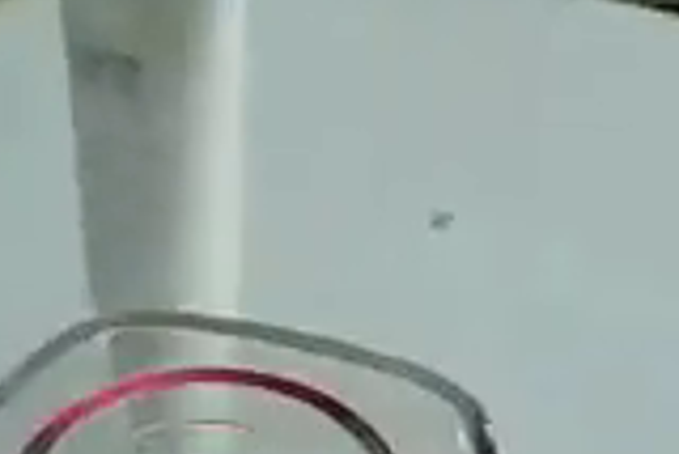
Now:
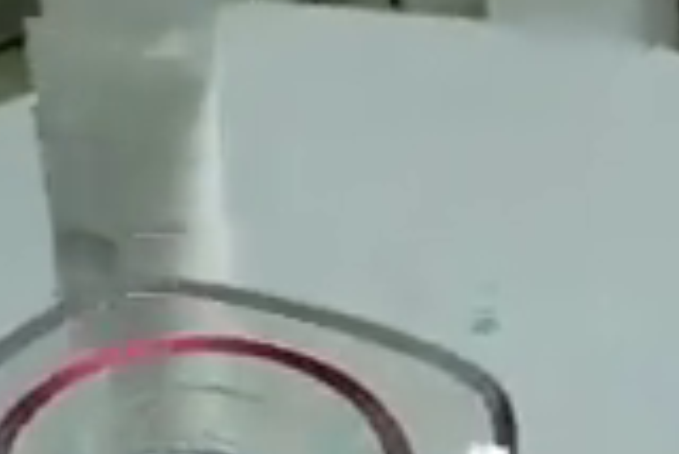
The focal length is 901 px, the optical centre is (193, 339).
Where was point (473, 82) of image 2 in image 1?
[420, 16]
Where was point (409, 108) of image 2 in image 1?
[359, 34]
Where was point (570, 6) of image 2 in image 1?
out of view
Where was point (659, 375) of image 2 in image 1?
[605, 270]
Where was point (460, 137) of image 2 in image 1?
[409, 62]
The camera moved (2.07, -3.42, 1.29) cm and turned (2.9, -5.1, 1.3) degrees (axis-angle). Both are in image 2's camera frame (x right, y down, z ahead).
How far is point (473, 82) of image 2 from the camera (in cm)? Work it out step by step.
In image 1: (420, 16)
Lens distortion: too large to triangulate
Depth by eye ~ 71.2 cm
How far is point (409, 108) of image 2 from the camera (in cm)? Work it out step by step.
In image 1: (359, 34)
Lens distortion: too large to triangulate
Depth by eye ~ 66.7 cm
